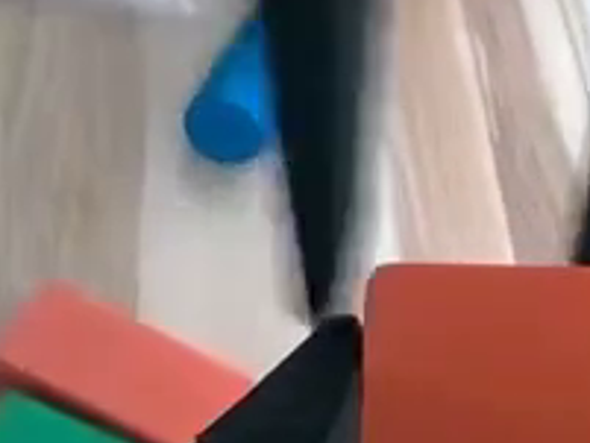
Q1. What's the z-distance of pixel [186, 332] from the camera (mm)?
A1. approximately 296 millimeters

Q2. dist pixel [488, 98] to pixel [541, 432] (mm)?
A2. approximately 308 millimeters

Q3. Pixel [541, 432] or pixel [488, 98], which one's closer?
A3. pixel [541, 432]

Q4. Which one is more distant from the lens: pixel [565, 332] or pixel [24, 318]?
A4. pixel [24, 318]

Q5. So how far away from us is pixel [585, 344] in this picture (mm)?
A5. approximately 88 millimeters

Q6. Estimate how far from the lens pixel [139, 36] is. Answer in mm.
A6. approximately 367 millimeters

